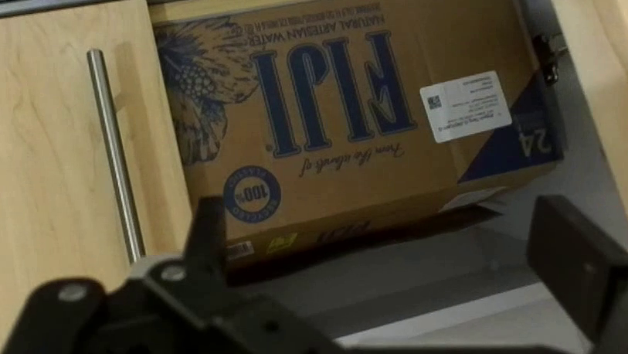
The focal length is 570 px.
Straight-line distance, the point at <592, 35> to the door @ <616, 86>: 2cm.
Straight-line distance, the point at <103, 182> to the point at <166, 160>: 5cm.
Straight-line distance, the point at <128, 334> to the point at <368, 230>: 47cm.
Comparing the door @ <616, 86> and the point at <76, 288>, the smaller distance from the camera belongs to the point at <76, 288>.
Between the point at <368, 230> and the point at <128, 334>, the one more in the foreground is the point at <128, 334>.
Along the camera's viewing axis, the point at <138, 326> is 11cm out.
